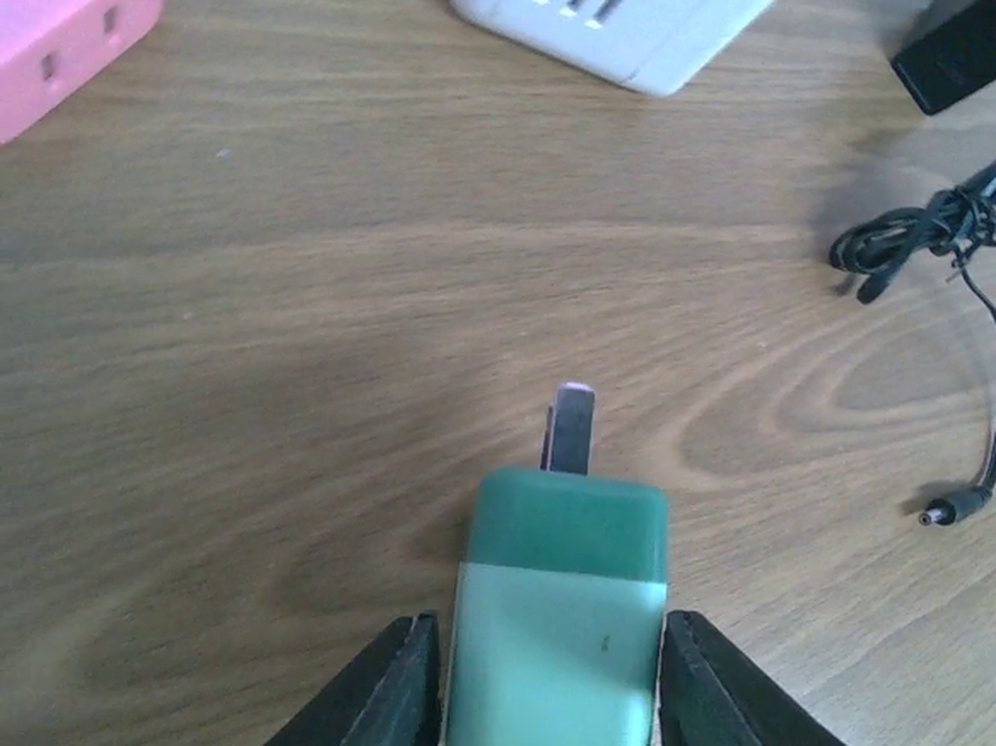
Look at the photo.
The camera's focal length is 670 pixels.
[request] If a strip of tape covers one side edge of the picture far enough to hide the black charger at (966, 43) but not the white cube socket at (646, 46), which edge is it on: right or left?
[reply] Right.
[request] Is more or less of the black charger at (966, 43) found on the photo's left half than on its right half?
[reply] Less.
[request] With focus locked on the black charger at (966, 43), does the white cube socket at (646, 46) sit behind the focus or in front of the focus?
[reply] In front of the focus.
